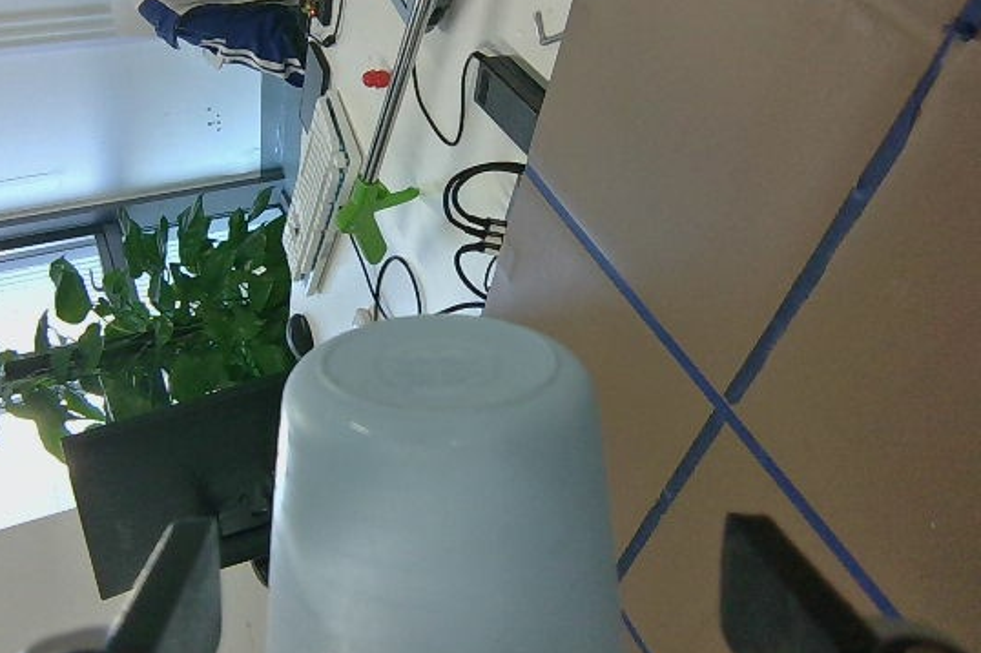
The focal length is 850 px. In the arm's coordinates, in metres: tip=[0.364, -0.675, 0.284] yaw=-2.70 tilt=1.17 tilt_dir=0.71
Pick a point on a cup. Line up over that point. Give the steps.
Cup: at (444, 489)
Where the gripper would land: (463, 538)
Gap right in the picture ≈ 0.014 m (measured in the arm's xy plane; from this camera angle, the point appears left of the landing spot)
Gap up in the picture ≈ 0.024 m
Picture right, in the arm's axes = (cos(yaw), sin(yaw)) = (cos(-2.70), sin(-2.70)) = (-0.904, -0.427)
Picture up, in the arm's axes = (-sin(yaw), cos(yaw)) = (0.427, -0.904)
Move = gap right × picture right + gap up × picture up = 0.014 × (-0.904, -0.427) + 0.024 × (0.427, -0.904) = (-0.002, -0.028) m
Target = tip + move = (0.364, -0.675) + (-0.002, -0.028) = (0.362, -0.703) m
Length of the move = √((-0.002)² + (-0.028)²) = 0.028 m
Lined up before the move (within 0.02 m)? 0.028 ≥ 0.02, so no
